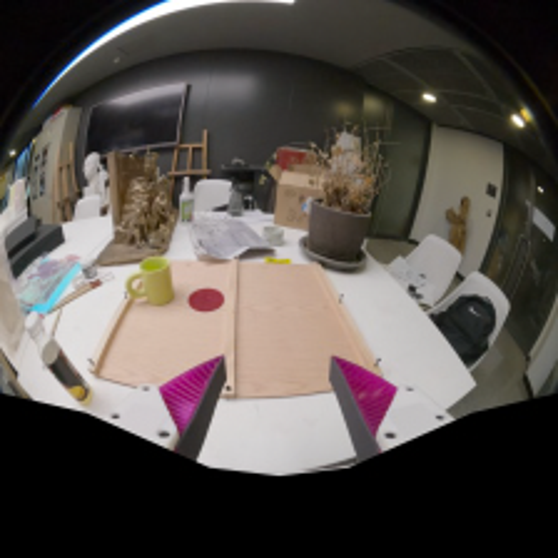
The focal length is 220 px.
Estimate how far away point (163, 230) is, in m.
0.746
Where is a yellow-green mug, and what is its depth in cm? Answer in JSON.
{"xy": [153, 282], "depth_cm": 43.1}
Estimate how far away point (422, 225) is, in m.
3.395
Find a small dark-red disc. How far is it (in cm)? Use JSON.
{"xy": [208, 300], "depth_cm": 51.2}
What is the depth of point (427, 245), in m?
1.301
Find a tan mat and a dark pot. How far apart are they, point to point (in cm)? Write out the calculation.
Tan mat: at (237, 325), depth ~ 45.9 cm
Dark pot: at (337, 235), depth ~ 69.7 cm
Offset across the image ~ 37.2 cm
Depth offset = 69.7 - 45.9 = 23.8 cm
Total distance = sqrt(offset across the image**2 + depth offset**2) = sqrt(37.2**2 + 23.8**2) = 44.2 cm
